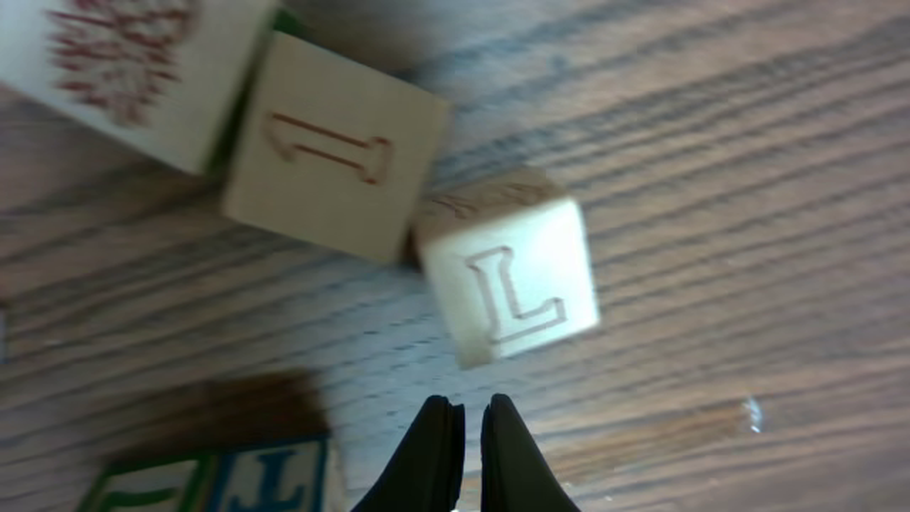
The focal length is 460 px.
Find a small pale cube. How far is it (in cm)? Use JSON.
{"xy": [501, 236], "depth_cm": 8.4}
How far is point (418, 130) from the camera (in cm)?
7.5
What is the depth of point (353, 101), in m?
0.072
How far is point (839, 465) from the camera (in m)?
0.176
